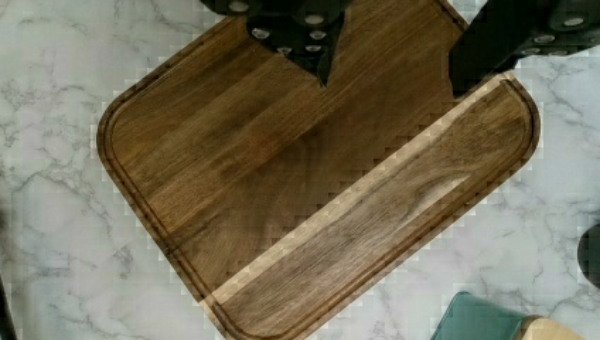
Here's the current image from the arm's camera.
If I'm looking through this camera, how far away is the spot at (371,82), in cm? Leave out the unit. -> 45.1
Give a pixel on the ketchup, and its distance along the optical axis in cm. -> No ketchup in this image
Can you tell how far the cutting board at (312,176) is from the camera, in cm? Leave out the unit. -> 44.2
